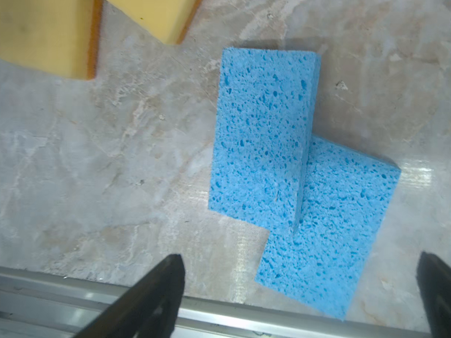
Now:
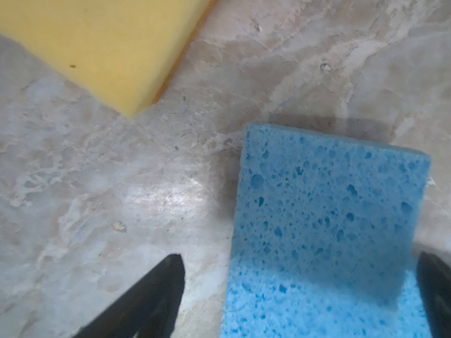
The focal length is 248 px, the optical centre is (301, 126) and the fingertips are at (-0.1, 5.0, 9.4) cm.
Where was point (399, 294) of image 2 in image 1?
[304, 138]
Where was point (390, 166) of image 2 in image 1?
[294, 60]
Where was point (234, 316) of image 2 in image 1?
[217, 164]
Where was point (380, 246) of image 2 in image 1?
[291, 109]
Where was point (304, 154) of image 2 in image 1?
[251, 60]
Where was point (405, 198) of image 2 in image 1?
[302, 77]
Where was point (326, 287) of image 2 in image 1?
[264, 139]
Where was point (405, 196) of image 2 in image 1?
[303, 76]
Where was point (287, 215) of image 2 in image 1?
[243, 97]
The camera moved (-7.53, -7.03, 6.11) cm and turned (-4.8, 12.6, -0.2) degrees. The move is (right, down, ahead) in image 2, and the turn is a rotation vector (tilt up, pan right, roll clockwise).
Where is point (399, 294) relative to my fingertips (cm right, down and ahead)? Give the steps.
In image 1: (304, 138)
Lens distortion: small
Without the rotation = (304, 138) rotated by (4.8, -12.6, 0.2) degrees = (249, 117)
Shift in y = 117 - 294 = -177 px
Pixels from centre = 117 - 126 = -9 px
Depth = (focal length · move down - pixels from centre · move ahead) / shift = (248 · (-7.03) - (-9) · 6.11) / (-177) = (-1743.44 - (-54.99)) / (-177) = -1688.45 / (-177) = 9.5 cm
Right of the camera ≈ 3.8 cm
Down from the camera ≈ 6.0 cm
From the fingertips = (right, down, depth) - fingertips = (3.8, 6.0, 9.5) - (-0.1, 5.0, 9.4) = (3.9, 1.0, 0.1) cm
Between the fingers? maybe
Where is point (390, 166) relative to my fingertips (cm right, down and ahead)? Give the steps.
In image 1: (294, 60)
Lens distortion: small
Without the rotation = (294, 60) rotated by (4.8, -12.6, 0.2) degrees = (237, 34)
Shift in x = 237 - 390 = -153 px
Pixels from centre = 237 - 301 = -64 px
Depth = (focal length · move right - pixels from centre · move ahead) / shift = (248 · (-7.53) - (-64) · 6.11) / (-153) = (-1867.44 - (-391.04)) / (-153) = -1476.4 / (-153) = 9.6 cm
Right of the camera = (x - centre x) · depth / focal length = (390 - 301) · 9.6 / 248 = 3.4 cm
Down from the camera = (y - centre y) · depth / focal length = (166 - 126) · 9.6 / 248 = 1.5 cm
From the fingertips = (right, down, depth) - fingertips = (3.4, 1.5, 9.6) - (-0.1, 5.0, 9.4) = (3.5, -3.5, 0.2) cm
Between the fingers? no
